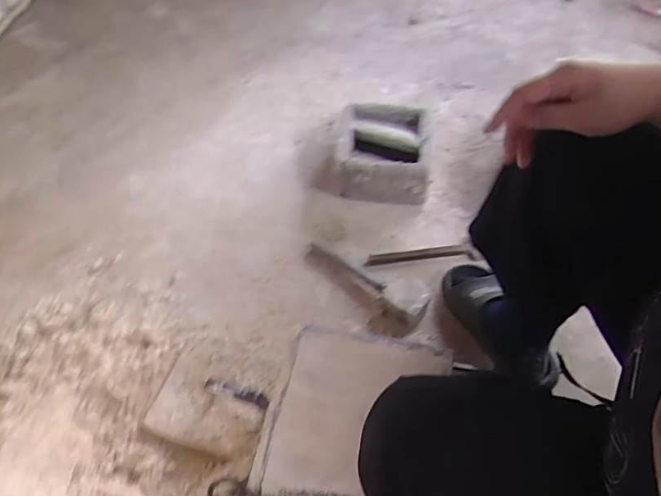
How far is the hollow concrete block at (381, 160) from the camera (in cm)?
104.2
